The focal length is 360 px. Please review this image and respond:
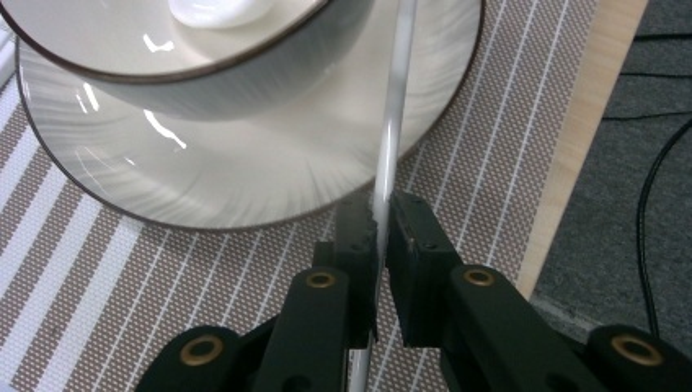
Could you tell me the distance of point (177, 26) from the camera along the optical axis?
0.144m

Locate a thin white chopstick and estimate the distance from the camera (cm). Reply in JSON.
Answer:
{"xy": [395, 106], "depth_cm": 10.0}

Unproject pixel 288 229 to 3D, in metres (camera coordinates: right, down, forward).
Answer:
(-0.024, 0.014, 0.147)

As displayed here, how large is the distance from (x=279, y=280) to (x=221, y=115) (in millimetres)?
69

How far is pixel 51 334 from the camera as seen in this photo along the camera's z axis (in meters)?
0.146

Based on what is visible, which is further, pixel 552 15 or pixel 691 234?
pixel 691 234

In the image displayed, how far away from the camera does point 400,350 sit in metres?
0.132

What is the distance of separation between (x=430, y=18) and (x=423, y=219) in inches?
3.92

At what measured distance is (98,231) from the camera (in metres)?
0.154

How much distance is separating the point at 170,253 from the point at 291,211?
0.066 m

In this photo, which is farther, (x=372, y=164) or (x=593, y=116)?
(x=593, y=116)

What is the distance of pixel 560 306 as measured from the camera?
2.322ft

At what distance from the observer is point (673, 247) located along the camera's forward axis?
28.16 inches

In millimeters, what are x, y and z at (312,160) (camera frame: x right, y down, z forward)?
(-13, -14, 142)

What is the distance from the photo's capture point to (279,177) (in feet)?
0.462

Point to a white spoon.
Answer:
(221,10)

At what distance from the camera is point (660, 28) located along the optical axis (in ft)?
2.685

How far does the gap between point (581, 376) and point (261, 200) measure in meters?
0.110

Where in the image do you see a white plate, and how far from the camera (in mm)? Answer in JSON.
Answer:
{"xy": [270, 155], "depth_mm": 145}

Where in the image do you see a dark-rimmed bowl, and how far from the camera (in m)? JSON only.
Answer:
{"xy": [164, 49], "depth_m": 0.141}

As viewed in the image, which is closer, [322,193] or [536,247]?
[322,193]
